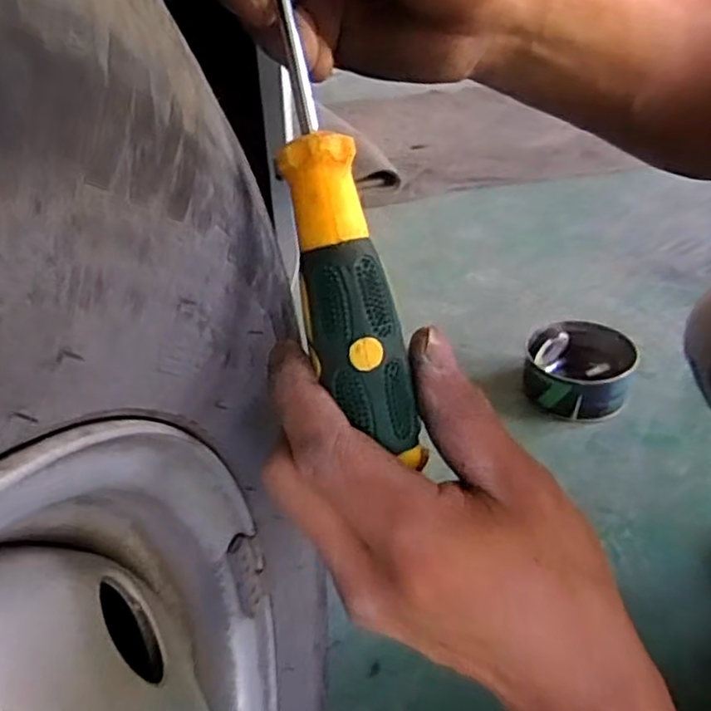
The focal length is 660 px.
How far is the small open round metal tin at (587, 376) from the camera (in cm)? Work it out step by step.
Opposite edges: (523, 366), (637, 366)
True span ≈ 16.0 cm
Span in pixels = 637 - 523 = 114 px
Depth = focal length * true span / span in pixels = 660 * 16.0 / 114 = 92.6 cm
